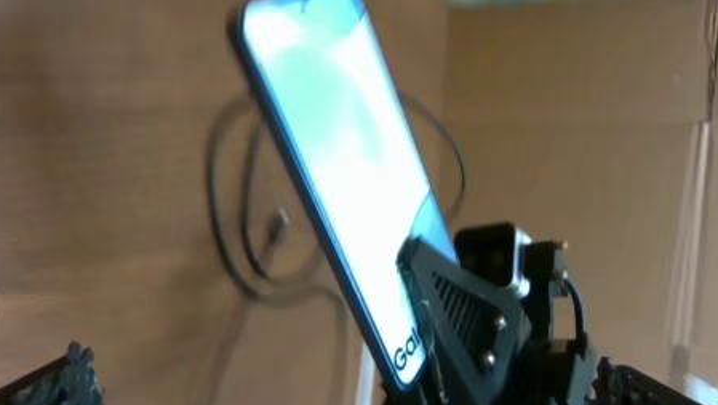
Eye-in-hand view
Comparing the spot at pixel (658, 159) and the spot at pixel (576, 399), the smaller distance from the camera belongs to the spot at pixel (576, 399).
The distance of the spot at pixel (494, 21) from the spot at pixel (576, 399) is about 85.0 cm.
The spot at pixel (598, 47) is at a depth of 88.8 cm.
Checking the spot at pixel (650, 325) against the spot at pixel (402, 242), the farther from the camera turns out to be the spot at pixel (650, 325).
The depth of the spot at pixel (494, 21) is 95.0 cm.
